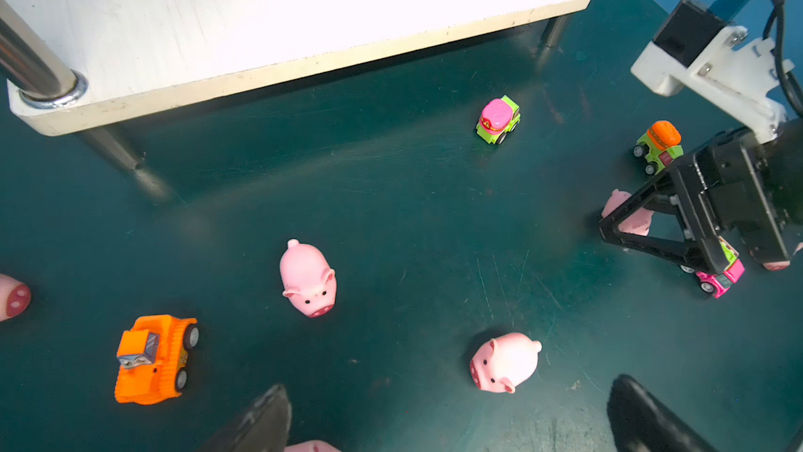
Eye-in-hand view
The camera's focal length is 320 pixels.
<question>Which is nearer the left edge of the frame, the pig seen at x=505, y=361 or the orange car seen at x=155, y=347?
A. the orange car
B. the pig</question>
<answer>A</answer>
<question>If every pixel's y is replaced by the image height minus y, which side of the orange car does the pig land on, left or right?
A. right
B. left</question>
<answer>A</answer>
